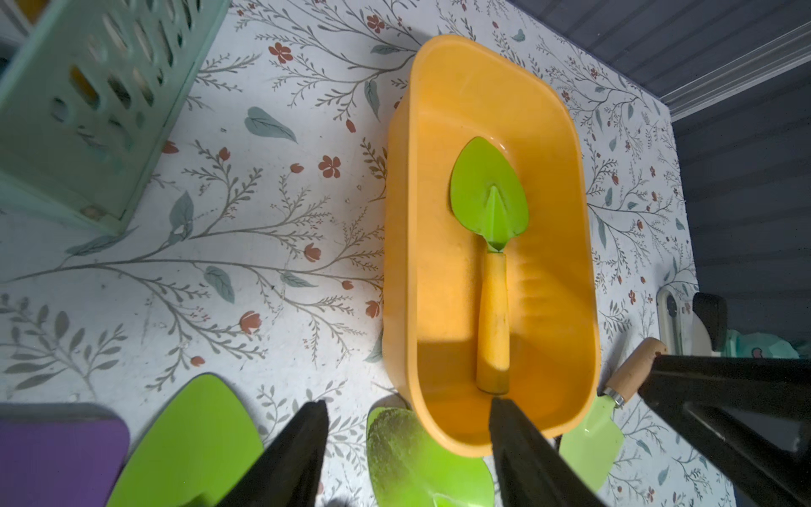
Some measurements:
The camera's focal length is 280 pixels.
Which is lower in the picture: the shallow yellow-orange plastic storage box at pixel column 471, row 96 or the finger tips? The finger tips.
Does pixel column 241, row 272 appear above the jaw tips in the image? Yes.
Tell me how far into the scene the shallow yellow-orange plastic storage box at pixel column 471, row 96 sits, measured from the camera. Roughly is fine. Roughly 10 inches.
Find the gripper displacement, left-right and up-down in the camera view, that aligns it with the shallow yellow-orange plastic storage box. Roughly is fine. Right: 2 inches, up: 4 inches.
